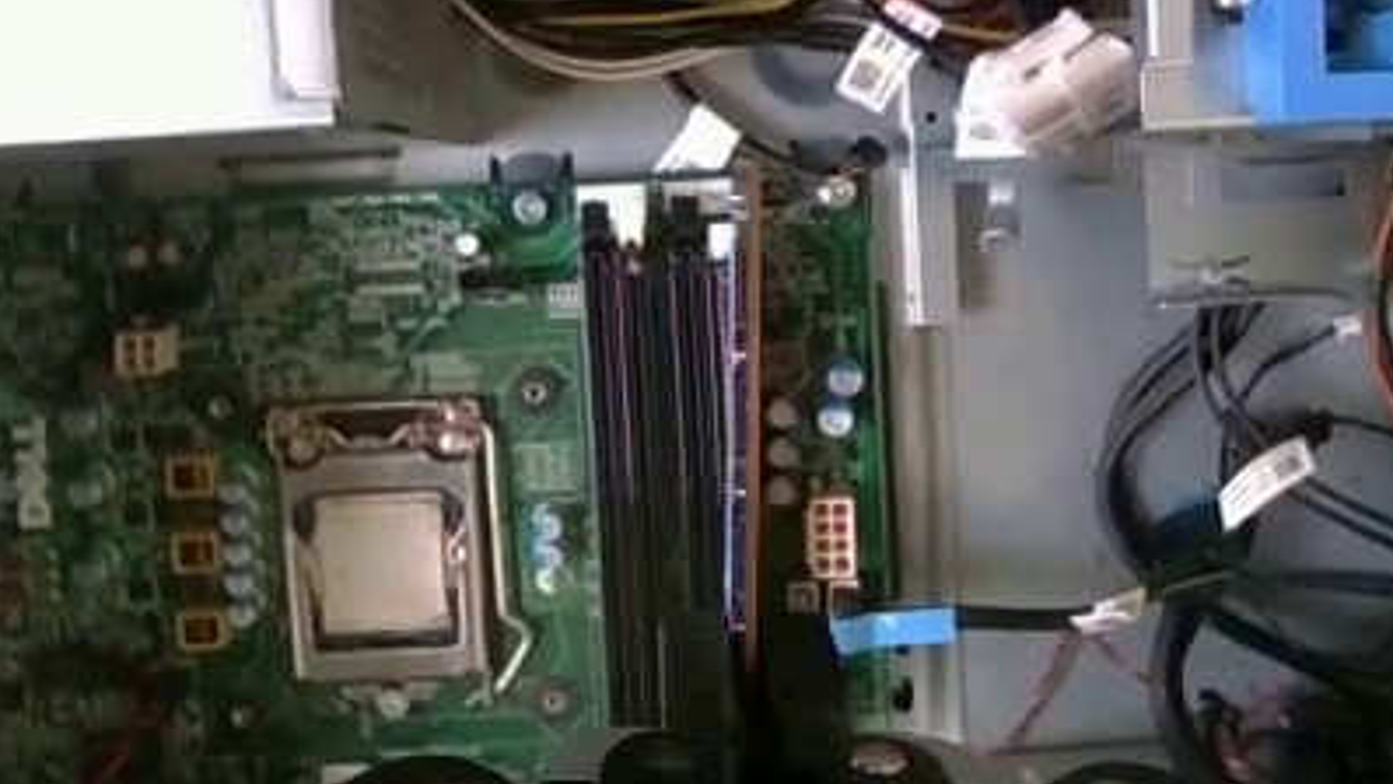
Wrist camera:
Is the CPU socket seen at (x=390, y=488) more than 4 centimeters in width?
yes

